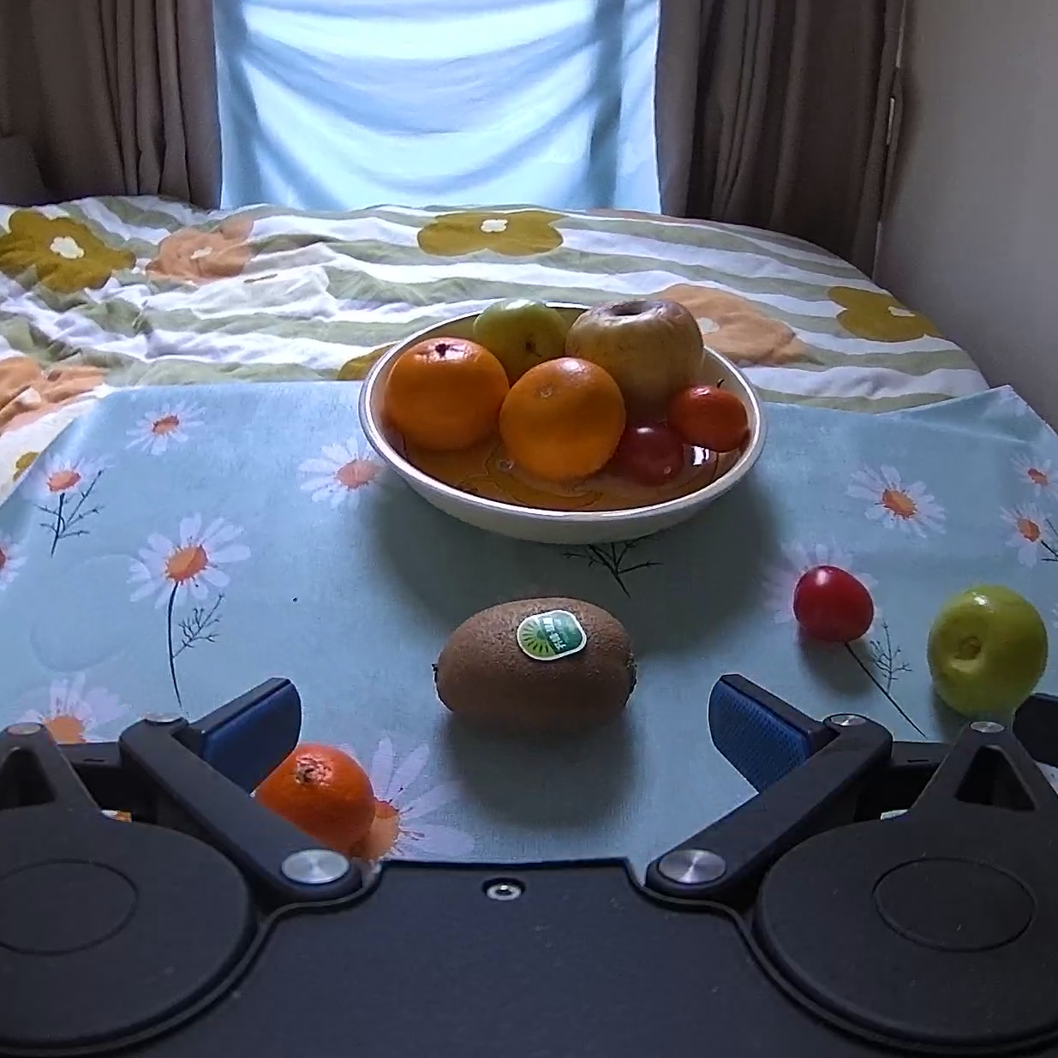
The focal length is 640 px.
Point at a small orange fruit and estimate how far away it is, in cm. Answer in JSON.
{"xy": [564, 414], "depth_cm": 27.2}
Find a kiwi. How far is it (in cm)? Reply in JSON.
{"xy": [487, 677], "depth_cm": 19.9}
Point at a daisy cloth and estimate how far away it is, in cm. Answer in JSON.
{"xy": [193, 545], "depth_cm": 28.2}
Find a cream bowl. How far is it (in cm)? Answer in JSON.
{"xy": [549, 526], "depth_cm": 25.1}
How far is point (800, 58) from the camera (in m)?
1.011
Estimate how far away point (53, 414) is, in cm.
68.0
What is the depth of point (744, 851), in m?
0.063
